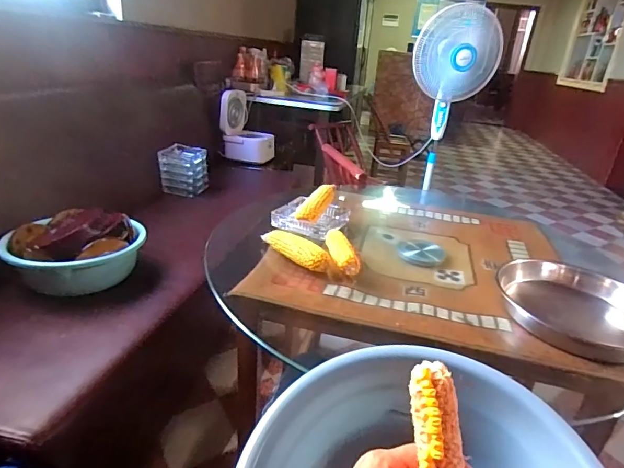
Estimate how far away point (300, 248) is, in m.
0.792
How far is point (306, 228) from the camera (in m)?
0.968
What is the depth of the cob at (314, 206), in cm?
98.1
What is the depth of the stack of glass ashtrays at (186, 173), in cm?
169.8
